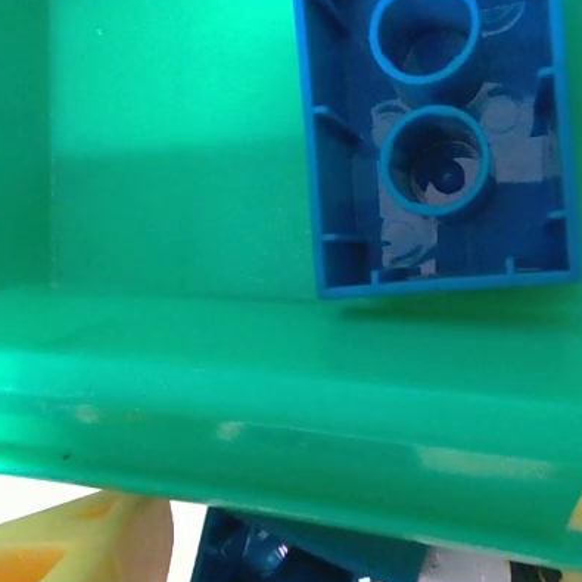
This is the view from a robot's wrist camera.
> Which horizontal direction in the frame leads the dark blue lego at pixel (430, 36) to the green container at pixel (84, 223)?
Left
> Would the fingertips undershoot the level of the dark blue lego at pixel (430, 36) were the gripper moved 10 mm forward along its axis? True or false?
True
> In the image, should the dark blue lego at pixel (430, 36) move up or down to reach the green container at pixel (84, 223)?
Down
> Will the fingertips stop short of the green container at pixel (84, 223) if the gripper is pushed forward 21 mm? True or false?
True
